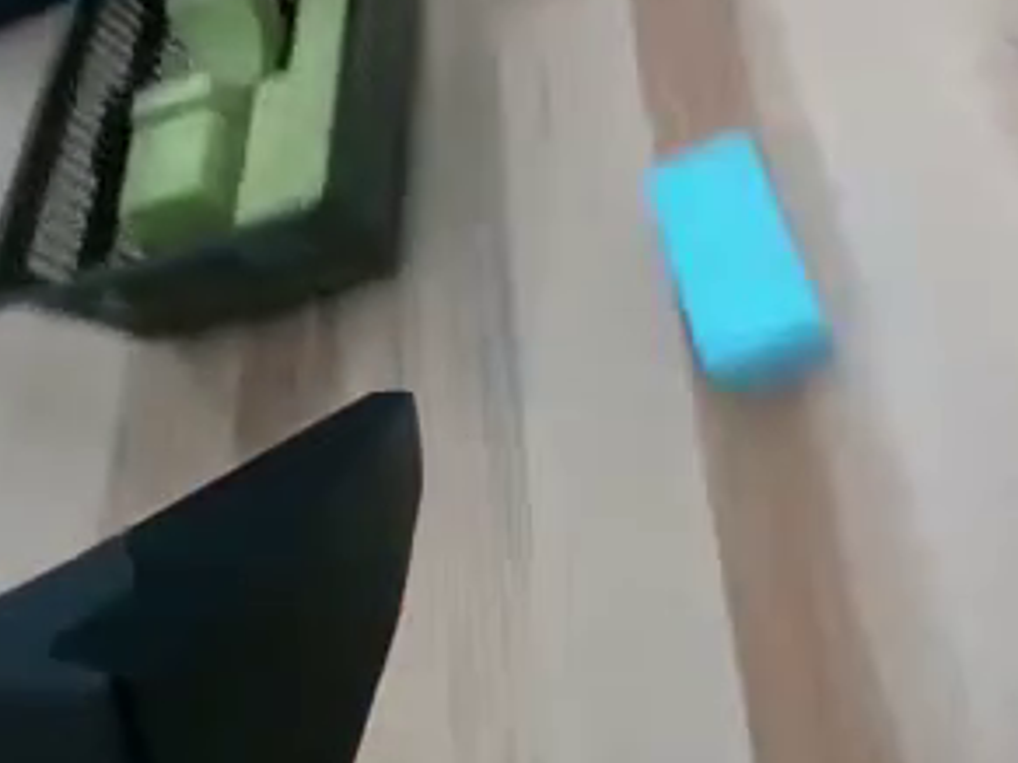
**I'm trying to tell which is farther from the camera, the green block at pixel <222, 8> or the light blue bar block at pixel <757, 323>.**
When the green block at pixel <222, 8> and the light blue bar block at pixel <757, 323> are compared by camera distance, the farther is the green block.

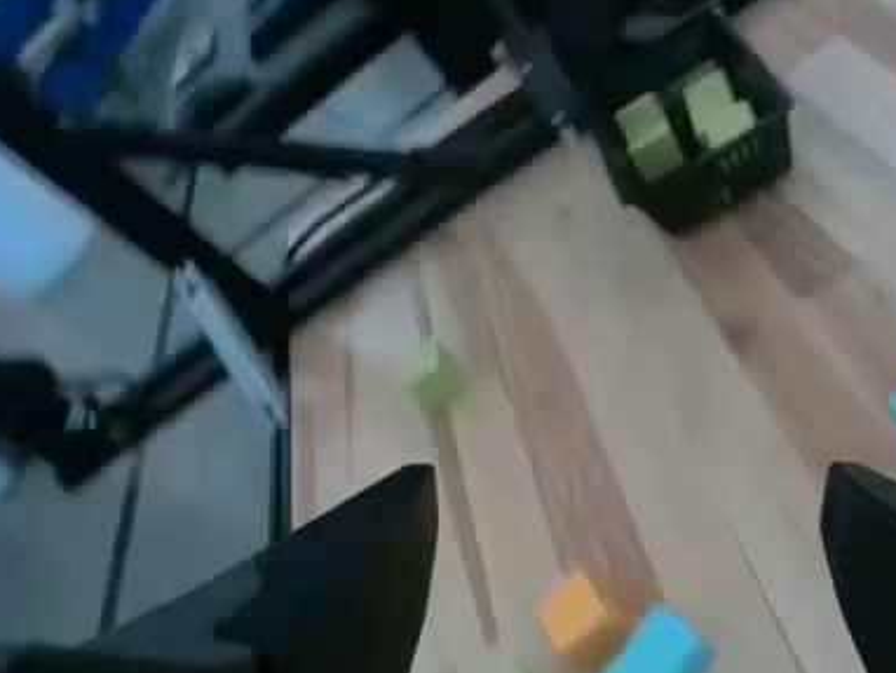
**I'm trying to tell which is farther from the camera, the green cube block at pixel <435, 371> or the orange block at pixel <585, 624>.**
When the green cube block at pixel <435, 371> and the orange block at pixel <585, 624> are compared by camera distance, the farther is the green cube block.

